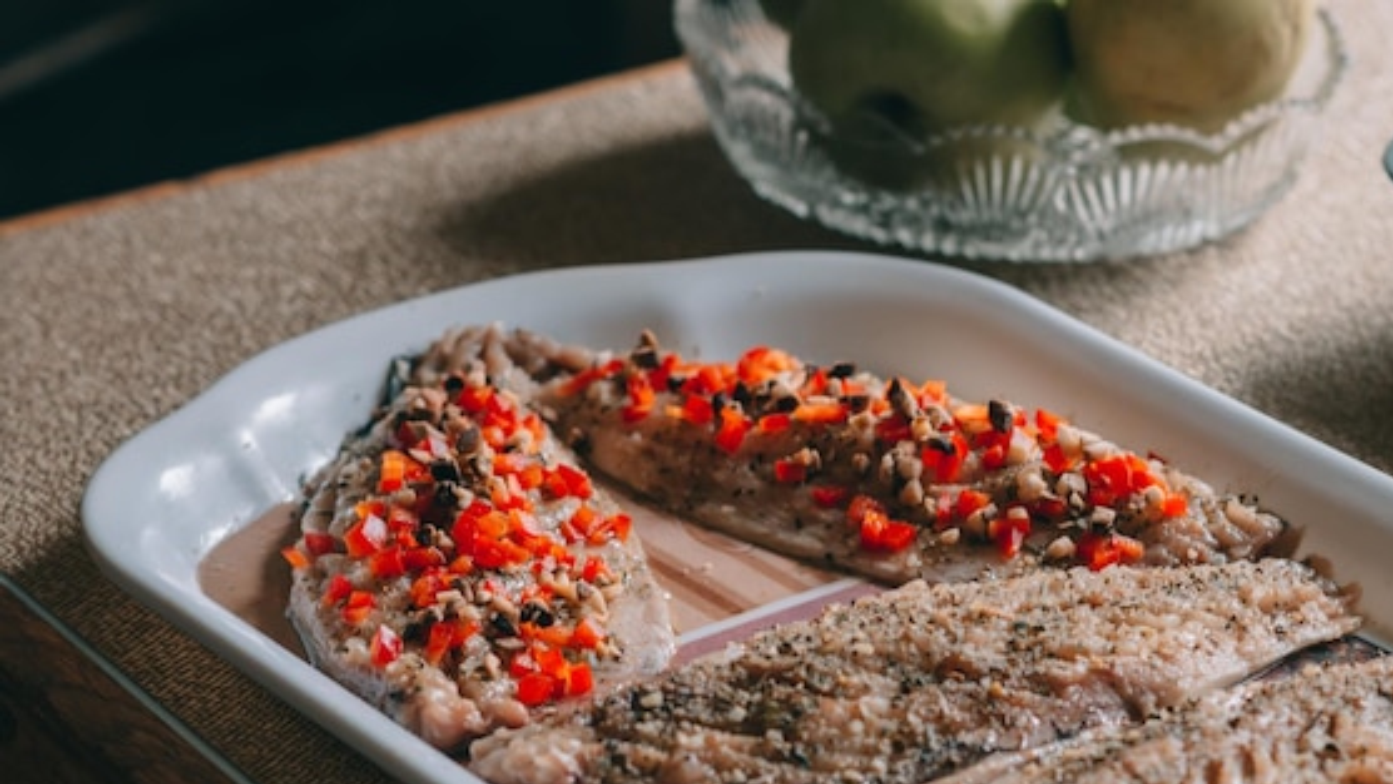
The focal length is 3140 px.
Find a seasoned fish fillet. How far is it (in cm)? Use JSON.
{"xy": [893, 702], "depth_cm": 72.6}
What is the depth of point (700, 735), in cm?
71.9
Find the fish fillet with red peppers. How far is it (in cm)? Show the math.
Position in the image: (875, 467)
Opposite edges: (537, 399), (1281, 549)
Apparent size = √((1281 − 537)² + (549 − 399)²) = 759 px
Actual size ≈ 20.2 cm
Depth = focal length × actual size / apparent size = 3140 × 20.2 / 759 = 83.6 cm
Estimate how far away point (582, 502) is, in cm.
83.4
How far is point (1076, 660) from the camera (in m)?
0.740
